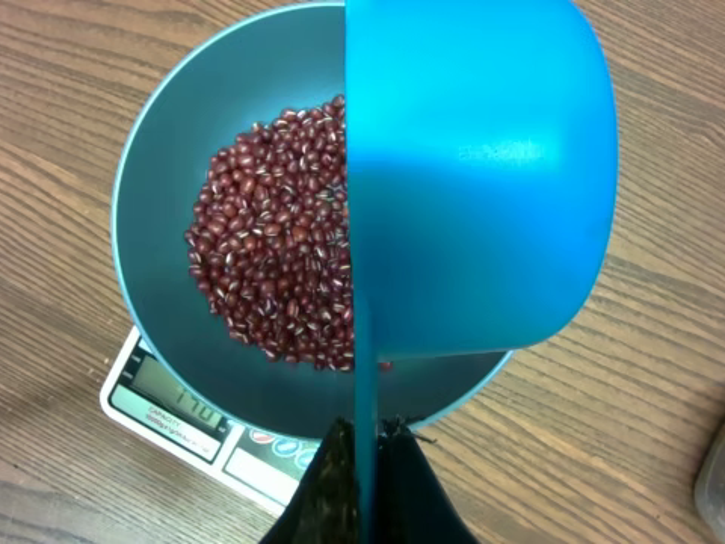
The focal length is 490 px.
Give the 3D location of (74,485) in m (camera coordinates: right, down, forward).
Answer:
(-0.165, 0.123, 0.287)

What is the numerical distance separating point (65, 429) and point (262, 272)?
165mm

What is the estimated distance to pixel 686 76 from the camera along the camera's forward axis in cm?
28.2

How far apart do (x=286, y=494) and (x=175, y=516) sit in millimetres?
70

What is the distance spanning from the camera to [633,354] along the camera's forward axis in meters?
0.280

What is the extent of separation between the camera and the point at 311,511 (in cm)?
6.1

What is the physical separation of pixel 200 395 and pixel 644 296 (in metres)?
0.247

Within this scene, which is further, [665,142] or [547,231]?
[665,142]

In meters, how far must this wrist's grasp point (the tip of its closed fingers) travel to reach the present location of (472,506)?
0.221

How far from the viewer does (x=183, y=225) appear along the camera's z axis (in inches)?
8.76

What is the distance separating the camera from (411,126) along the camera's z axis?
87mm

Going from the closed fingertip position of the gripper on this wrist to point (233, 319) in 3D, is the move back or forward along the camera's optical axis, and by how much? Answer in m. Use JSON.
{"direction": "forward", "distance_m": 0.131}

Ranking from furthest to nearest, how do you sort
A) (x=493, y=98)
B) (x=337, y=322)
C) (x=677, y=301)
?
(x=677, y=301) > (x=337, y=322) > (x=493, y=98)

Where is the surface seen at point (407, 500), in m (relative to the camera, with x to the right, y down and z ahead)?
(0.006, 0.029, 0.062)

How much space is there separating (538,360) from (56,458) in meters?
0.284

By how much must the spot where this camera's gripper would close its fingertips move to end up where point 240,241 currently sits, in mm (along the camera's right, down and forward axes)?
(-59, -49, 133)

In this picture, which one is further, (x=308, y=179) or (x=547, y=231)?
(x=308, y=179)

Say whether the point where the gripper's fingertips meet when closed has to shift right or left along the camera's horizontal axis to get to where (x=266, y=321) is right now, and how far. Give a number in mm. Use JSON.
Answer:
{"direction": "left", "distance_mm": 47}

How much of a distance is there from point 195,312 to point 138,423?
0.101 metres

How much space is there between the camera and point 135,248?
193 mm

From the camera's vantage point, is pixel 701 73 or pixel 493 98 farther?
pixel 701 73

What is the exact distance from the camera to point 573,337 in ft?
0.921

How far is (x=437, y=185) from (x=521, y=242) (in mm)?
20

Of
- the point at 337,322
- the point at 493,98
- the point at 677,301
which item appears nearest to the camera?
the point at 493,98

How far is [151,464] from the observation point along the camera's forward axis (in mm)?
286

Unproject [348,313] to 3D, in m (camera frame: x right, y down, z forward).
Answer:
(-0.006, 0.019, 0.229)

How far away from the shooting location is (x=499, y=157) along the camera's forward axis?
0.088 metres
